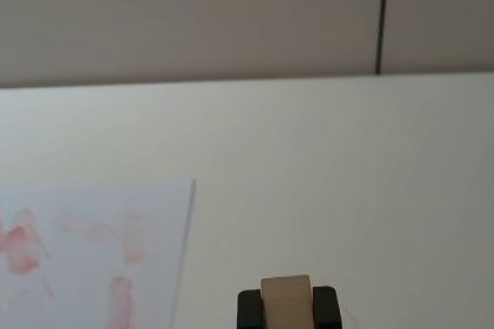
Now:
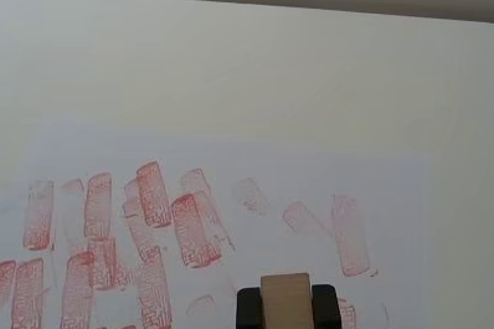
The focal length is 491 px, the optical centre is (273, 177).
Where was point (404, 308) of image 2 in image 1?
[166, 277]
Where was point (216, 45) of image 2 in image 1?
[48, 121]
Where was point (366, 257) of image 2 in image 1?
[144, 249]
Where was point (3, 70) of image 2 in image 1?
out of view
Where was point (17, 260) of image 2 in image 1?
out of view
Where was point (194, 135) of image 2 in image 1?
[26, 187]
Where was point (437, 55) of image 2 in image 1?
[210, 109]
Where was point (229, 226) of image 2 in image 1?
[47, 244]
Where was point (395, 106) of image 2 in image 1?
[175, 147]
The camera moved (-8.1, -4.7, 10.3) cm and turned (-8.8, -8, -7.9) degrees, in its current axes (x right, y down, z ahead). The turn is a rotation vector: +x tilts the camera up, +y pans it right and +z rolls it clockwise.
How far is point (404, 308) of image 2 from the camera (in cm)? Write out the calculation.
In image 1: (166, 277)
Lens distortion: small
With the camera's turn undone = (166, 277) rotated by (8.8, 8, 7.9) degrees = (230, 189)
Disparity in x = 230 - 404 = -174 px
Pixels from centre = 230 - 273 = -43 px
Depth = (focal length × move right - pixels from centre × move ahead) / disparity = (491 × (-8.1) - (-43) × 10.3) / (-174) = (-3977.1 - (-442.9)) / (-174) = -3534.2 / (-174) = 20.3 cm
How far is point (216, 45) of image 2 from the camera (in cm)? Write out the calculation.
In image 1: (48, 121)
Lens distortion: small
With the camera's turn undone = (48, 121) rotated by (8.8, 8, 7.9) degrees = (135, 22)
Disparity in x = 135 - 216 = -81 px
Pixels from centre = 135 - 273 = -138 px
Depth = (focal length × move right - pixels from centre × move ahead) / disparity = (491 × (-8.1) - (-138) × 10.3) / (-81) = (-3977.1 - (-1421.4)) / (-81) = -2555.7 / (-81) = 31.6 cm
